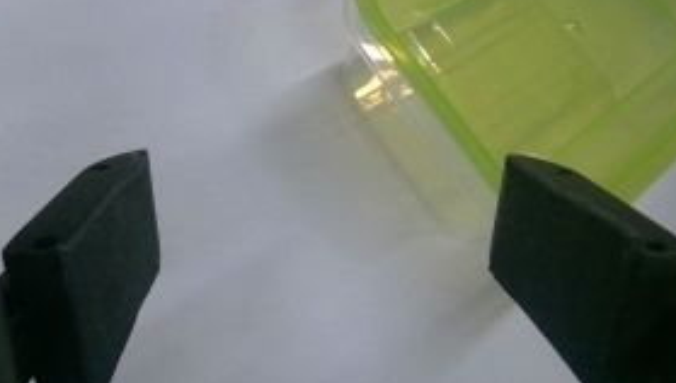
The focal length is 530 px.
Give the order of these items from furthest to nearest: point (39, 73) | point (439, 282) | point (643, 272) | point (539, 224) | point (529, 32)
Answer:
point (529, 32), point (439, 282), point (39, 73), point (539, 224), point (643, 272)

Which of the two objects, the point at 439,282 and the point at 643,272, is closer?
the point at 643,272

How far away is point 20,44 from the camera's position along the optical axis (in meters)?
0.17

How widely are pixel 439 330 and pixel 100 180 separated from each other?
135mm

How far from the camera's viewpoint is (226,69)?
0.633 ft

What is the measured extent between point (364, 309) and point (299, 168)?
0.05 m

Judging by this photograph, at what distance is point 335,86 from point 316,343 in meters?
0.10

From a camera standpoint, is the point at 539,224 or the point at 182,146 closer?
the point at 539,224

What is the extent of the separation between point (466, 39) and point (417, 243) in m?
0.09

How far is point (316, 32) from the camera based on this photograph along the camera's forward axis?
21.3 cm

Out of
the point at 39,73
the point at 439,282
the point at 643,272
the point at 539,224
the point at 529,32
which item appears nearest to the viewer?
the point at 643,272

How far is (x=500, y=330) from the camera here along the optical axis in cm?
19.6

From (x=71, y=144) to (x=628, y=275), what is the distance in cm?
15.5

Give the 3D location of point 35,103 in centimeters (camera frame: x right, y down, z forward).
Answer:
(-9.8, -2.9, 16.3)

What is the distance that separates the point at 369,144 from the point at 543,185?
112 millimetres

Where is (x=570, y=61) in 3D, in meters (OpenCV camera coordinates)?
(0.104, -0.058, 0.247)

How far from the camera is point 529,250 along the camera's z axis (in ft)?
0.33

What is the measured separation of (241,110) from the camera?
189mm

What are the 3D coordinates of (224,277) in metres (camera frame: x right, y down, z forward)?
(-0.037, 0.028, 0.166)

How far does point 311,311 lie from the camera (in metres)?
0.17

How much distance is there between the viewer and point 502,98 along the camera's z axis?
0.23 metres

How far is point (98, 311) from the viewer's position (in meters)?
0.08
